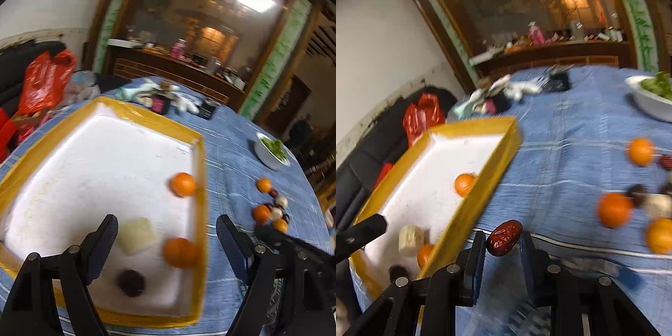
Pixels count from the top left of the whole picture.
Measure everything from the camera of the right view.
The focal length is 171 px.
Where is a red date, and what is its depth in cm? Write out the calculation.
Position in the image: (504, 241)
Opposite edges: (494, 229), (514, 245)
Apparent size = √((514 − 494)² + (245 − 229)²) = 26 px
True size ≈ 1.8 cm
Depth = focal length × true size / apparent size = 171 × 1.8 / 26 = 11.8 cm
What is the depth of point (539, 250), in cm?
9.3
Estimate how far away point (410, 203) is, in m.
0.271
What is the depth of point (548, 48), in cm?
78.4
